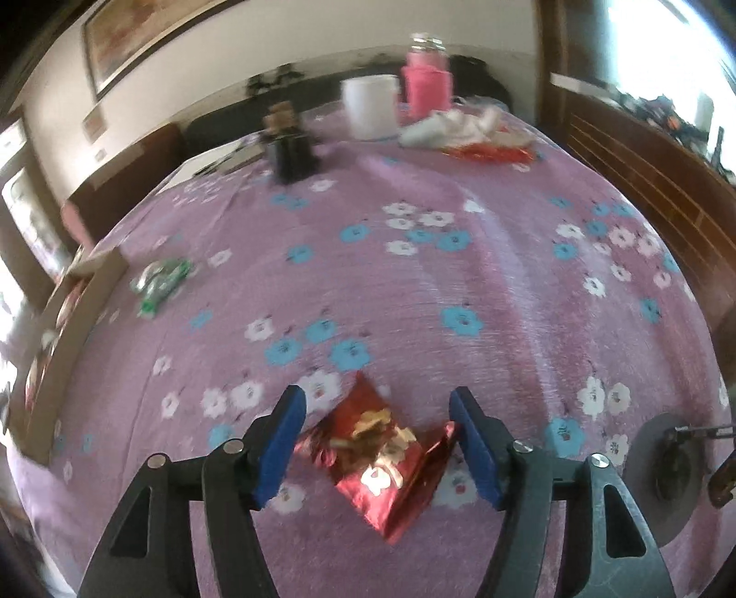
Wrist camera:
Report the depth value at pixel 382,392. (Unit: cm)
That's 13.4 centimetres.
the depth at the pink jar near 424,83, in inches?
I'd estimate 14.0 inches.
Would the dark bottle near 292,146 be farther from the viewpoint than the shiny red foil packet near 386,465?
Yep
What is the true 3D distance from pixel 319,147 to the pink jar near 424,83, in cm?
~22.3 centimetres
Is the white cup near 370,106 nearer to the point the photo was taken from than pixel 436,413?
Nope
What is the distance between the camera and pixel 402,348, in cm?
Roughly 14.9 centimetres.
